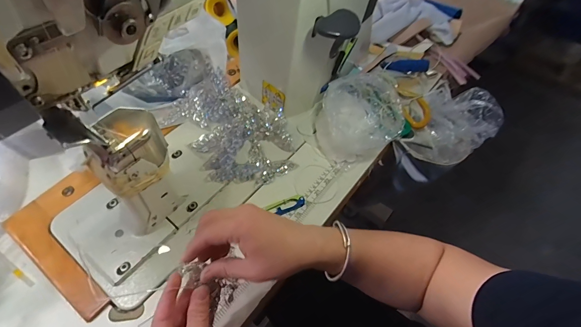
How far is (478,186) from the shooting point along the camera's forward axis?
109.5cm

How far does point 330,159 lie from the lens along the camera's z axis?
50.6cm

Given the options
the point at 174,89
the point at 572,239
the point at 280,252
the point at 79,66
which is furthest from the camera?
the point at 572,239

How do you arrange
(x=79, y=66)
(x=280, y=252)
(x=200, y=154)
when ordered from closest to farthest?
1. (x=79, y=66)
2. (x=280, y=252)
3. (x=200, y=154)

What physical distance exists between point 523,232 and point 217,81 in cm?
131.4

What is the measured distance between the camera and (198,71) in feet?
1.838

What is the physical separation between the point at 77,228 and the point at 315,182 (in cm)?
34.2

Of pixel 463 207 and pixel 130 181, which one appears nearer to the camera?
pixel 130 181

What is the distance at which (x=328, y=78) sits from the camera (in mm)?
537

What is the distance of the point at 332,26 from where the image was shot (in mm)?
398

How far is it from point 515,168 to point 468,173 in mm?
136

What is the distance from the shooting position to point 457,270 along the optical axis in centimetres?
34.7

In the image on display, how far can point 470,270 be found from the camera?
0.346 metres

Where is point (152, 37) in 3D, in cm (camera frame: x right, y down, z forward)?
(-10.6, -9.7, 23.6)

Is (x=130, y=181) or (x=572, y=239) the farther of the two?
(x=572, y=239)

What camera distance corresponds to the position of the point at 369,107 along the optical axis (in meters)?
0.538

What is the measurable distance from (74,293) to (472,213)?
4.244ft

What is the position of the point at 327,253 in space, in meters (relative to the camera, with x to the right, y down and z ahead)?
(0.037, 0.090, 0.305)

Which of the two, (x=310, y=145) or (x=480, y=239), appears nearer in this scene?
(x=310, y=145)

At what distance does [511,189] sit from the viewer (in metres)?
1.094

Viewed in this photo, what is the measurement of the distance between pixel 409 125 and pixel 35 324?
1.981 feet

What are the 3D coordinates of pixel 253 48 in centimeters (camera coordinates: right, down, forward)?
(-5.8, -18.0, 47.9)

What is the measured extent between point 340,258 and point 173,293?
168 mm
